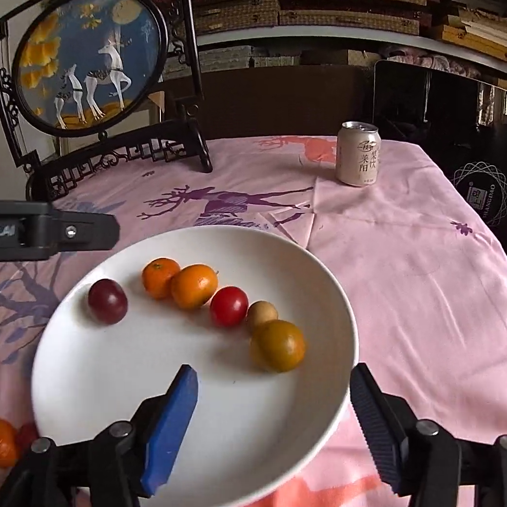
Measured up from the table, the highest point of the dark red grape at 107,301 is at 47 millimetres.
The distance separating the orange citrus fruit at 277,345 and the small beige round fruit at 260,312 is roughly 38 millimetres.
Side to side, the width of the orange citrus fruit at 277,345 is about 36 millimetres.
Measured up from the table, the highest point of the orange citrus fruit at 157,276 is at 40 millimetres.
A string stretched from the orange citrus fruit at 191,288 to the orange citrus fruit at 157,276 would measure 39 millimetres.
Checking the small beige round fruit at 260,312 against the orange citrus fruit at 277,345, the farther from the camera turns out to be the small beige round fruit.
